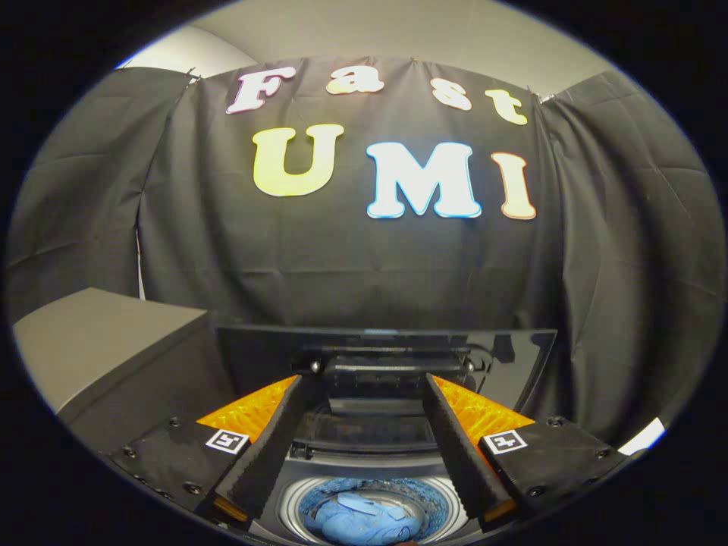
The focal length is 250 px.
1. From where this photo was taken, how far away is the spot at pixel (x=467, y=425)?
Around 80 millimeters
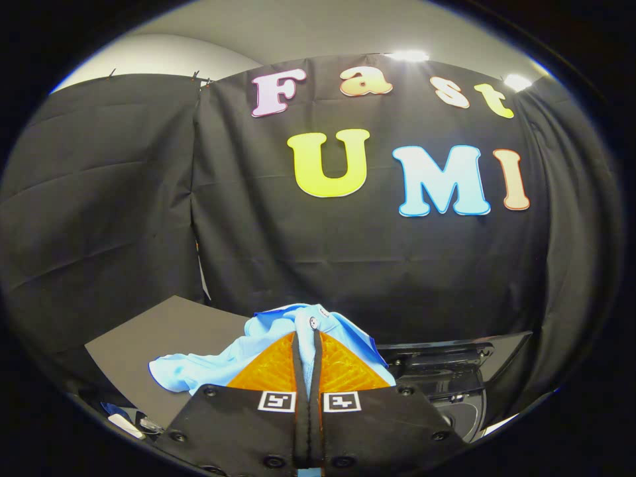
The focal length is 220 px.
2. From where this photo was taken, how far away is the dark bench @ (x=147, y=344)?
Around 253 millimeters
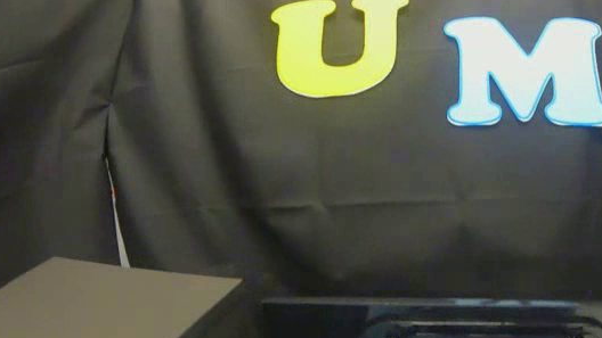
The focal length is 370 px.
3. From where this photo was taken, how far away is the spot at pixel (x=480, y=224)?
Around 705 millimeters
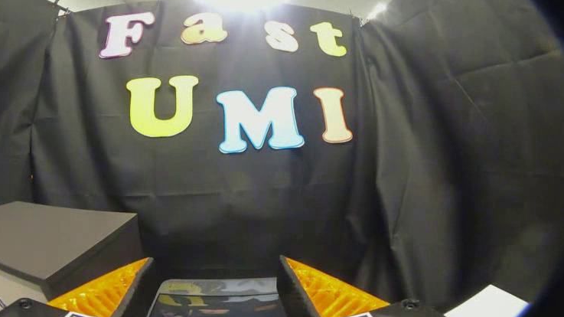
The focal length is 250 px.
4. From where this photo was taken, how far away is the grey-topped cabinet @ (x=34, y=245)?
Around 196 millimeters
